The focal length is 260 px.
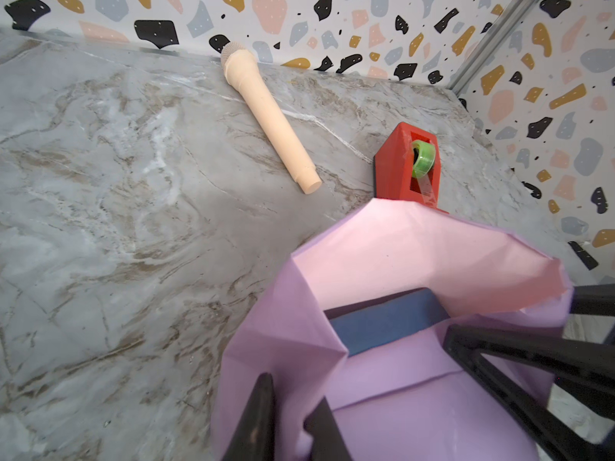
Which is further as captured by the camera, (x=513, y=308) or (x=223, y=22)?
(x=223, y=22)

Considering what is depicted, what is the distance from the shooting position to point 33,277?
0.19 metres

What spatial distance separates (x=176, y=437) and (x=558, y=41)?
0.83 metres

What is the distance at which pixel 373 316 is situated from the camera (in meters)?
0.13

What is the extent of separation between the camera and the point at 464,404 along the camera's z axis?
0.399ft

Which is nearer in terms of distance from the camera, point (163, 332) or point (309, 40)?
point (163, 332)

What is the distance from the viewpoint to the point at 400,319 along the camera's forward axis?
135 millimetres

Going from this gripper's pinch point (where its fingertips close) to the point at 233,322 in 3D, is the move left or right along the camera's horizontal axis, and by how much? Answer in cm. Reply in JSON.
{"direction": "left", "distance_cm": 6.1}

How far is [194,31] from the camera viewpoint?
0.41m

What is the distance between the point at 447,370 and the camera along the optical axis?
12.9 centimetres

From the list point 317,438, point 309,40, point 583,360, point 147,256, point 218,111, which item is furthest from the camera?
point 309,40

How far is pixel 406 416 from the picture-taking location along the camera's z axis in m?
0.11

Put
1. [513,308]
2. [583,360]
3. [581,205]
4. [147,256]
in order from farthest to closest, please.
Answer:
[581,205]
[147,256]
[513,308]
[583,360]

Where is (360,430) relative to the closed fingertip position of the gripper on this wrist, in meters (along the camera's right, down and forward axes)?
(0.029, 0.022, 0.014)

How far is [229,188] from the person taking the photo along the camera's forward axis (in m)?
0.30

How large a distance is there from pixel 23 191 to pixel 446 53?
77.5 cm

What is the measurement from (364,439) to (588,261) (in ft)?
2.17

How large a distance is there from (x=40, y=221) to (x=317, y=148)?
1.054 ft

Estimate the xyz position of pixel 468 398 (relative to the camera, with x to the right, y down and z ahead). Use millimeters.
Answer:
(75, 74, 123)

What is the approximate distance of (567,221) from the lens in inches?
21.66

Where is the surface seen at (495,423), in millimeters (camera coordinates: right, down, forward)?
(86, 83, 121)

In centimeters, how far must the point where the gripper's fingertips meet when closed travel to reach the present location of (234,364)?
2.5

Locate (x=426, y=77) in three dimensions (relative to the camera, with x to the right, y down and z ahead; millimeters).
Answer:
(279, -339, 654)

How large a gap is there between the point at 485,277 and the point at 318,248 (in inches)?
3.30

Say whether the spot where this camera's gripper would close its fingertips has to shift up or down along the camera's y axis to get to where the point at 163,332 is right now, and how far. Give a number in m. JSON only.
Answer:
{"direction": "down", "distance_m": 0.025}

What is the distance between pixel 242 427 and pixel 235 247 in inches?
8.29

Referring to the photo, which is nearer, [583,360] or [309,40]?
[583,360]
